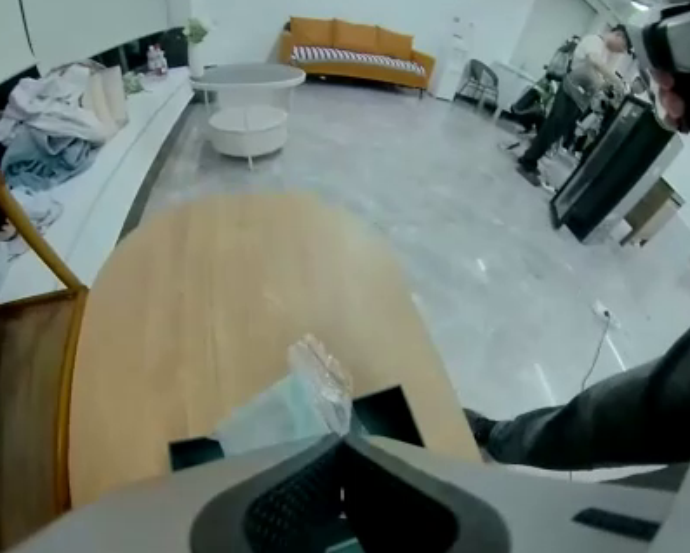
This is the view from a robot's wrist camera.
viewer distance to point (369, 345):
34.6cm
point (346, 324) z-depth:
36.0cm
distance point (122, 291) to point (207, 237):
16.1cm
